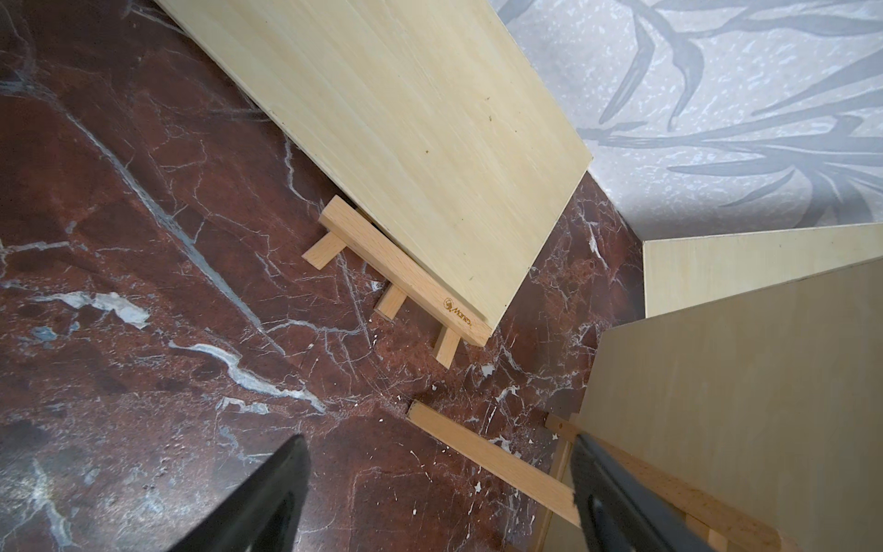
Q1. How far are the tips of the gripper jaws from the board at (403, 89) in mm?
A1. 316mm.

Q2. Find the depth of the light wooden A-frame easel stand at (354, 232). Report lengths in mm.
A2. 264mm.

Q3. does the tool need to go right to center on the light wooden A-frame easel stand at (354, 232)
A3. Nope.

